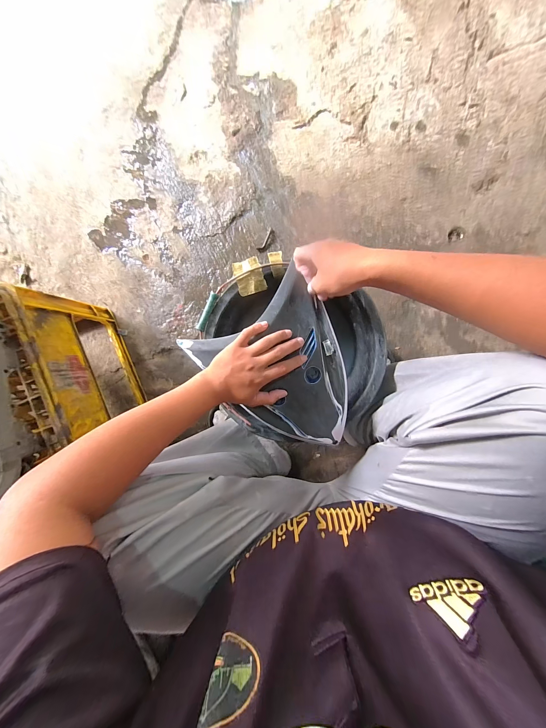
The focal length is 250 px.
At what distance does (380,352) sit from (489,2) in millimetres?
941

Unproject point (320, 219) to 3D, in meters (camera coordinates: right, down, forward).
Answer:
(0.131, -0.396, 0.679)

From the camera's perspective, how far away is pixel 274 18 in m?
0.671

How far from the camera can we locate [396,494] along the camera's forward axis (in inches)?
13.59

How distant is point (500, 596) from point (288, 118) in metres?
0.979

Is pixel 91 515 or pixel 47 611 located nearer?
pixel 47 611

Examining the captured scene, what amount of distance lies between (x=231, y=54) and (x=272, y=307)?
0.825m

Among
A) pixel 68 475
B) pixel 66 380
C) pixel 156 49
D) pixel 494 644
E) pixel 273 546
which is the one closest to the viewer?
pixel 494 644

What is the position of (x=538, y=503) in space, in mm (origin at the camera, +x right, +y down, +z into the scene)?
(228, 120, 213)

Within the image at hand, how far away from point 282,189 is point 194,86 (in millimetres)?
387

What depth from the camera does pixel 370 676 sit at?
15.6 cm

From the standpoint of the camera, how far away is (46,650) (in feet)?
0.532

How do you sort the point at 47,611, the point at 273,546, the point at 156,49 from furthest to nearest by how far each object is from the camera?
the point at 156,49
the point at 273,546
the point at 47,611

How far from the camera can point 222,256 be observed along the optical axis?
71.2 centimetres

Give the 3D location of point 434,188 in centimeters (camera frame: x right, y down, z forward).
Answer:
(42.3, -45.9, 65.0)

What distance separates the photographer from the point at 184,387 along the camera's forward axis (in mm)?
373

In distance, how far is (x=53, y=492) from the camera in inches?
8.95

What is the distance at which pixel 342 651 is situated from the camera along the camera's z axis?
0.167 metres

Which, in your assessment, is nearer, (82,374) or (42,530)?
(42,530)

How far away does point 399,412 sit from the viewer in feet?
1.208

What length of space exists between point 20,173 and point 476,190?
1318 mm

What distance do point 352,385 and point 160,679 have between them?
17.49 inches

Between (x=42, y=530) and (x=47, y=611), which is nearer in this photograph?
(x=47, y=611)
